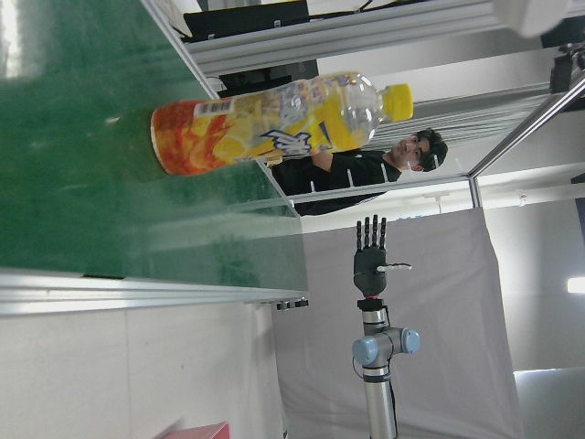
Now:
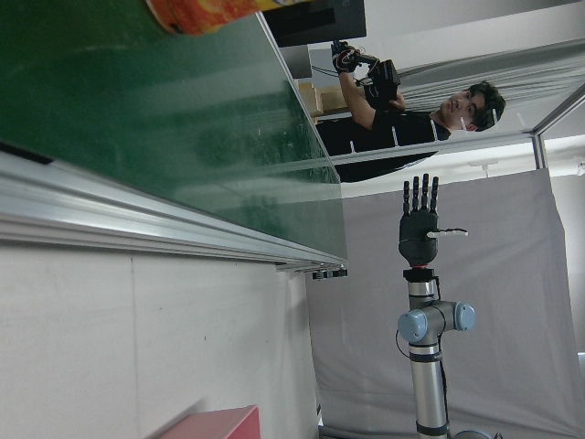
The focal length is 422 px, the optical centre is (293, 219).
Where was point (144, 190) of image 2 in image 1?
[163, 280]
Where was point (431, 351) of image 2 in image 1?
[382, 372]
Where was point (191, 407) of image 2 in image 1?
[172, 425]
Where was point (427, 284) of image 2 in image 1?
[378, 313]
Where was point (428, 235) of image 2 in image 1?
[378, 269]
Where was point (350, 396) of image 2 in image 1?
[313, 418]
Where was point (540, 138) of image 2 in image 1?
[475, 181]
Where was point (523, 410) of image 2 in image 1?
[467, 424]
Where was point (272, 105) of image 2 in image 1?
[239, 184]
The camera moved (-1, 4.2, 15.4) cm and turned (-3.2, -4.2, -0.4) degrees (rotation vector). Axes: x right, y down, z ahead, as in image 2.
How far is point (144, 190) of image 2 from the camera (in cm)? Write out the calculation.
Same point in image 1: (163, 280)
Lens distortion: small
With the camera's turn undone = (163, 280) rotated by (3.2, 4.2, 0.4) degrees = (197, 254)
Shift in y = 254 - 190 = 64 px
Pixels from centre = 254 - 219 = 35 px
Depth = (focal length * move down - pixels from centre * move ahead) / shift = (422 * 4.2 - 35 * 15.4) / 64 = (1772.4 - 539) / 64 = 1233.4 / 64 = 19.3 cm
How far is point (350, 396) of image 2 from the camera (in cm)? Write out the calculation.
Same point in image 1: (313, 418)
Lens distortion: small
With the camera's turn undone = (313, 418) rotated by (3.2, 4.2, 0.4) degrees = (342, 391)
Shift in x = 342 - 350 = -8 px, too small to triangulate
Estimated depth ~ 160.3 cm
